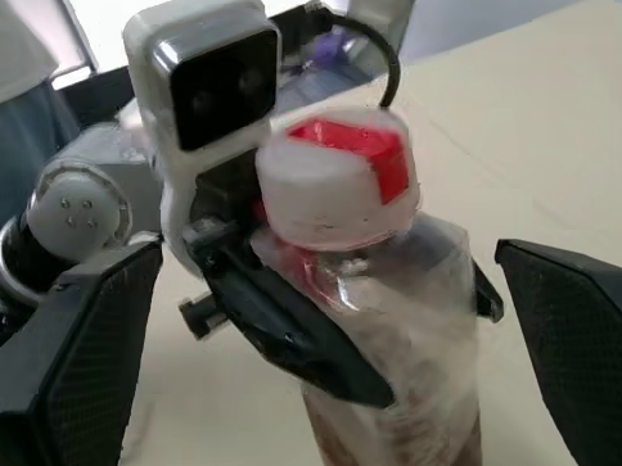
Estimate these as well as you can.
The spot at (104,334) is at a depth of 7.3 centimetres.
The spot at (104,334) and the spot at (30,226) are 21.3 centimetres apart.
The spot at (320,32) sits 17.7 centimetres from the camera.
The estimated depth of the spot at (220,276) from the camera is 15.2 centimetres.
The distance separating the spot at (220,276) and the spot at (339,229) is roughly 5.9 centimetres.
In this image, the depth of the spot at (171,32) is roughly 14.2 centimetres.
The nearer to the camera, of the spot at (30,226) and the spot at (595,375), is the spot at (595,375).
